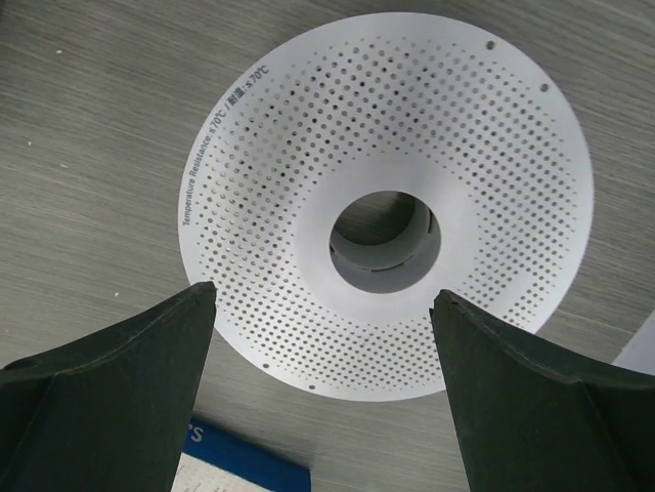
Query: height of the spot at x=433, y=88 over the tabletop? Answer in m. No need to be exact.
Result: approximately 0.07 metres
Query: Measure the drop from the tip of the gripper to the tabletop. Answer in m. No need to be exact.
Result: approximately 0.12 metres
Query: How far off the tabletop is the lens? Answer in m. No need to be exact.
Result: approximately 0.25 metres
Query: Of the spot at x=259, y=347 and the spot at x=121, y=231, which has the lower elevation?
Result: the spot at x=121, y=231
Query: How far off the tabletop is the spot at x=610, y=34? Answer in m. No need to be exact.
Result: approximately 0.00 metres
